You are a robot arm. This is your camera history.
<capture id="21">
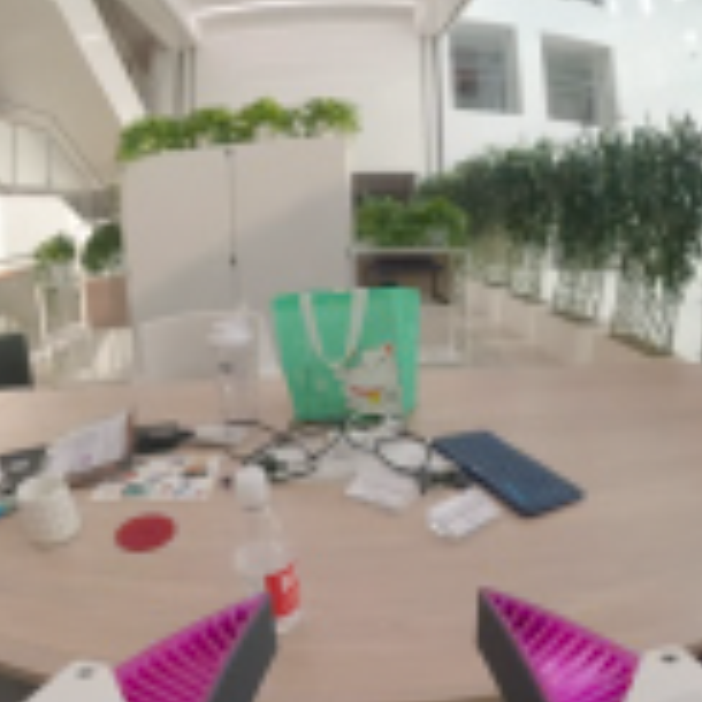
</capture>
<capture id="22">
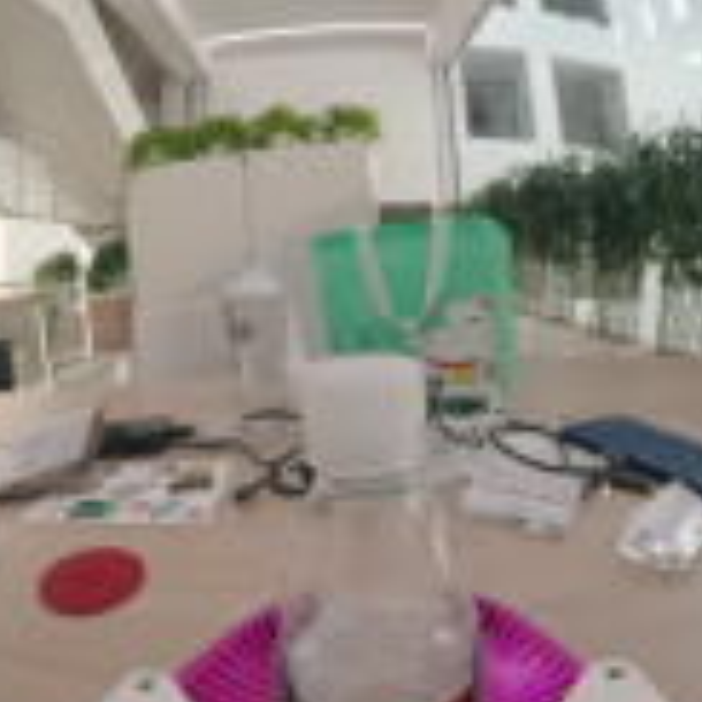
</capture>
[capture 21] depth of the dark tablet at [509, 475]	73 centimeters
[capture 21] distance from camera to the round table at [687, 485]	67 centimeters
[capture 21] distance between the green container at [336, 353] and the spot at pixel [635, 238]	285 centimeters
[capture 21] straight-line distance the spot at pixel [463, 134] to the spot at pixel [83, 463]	740 centimeters
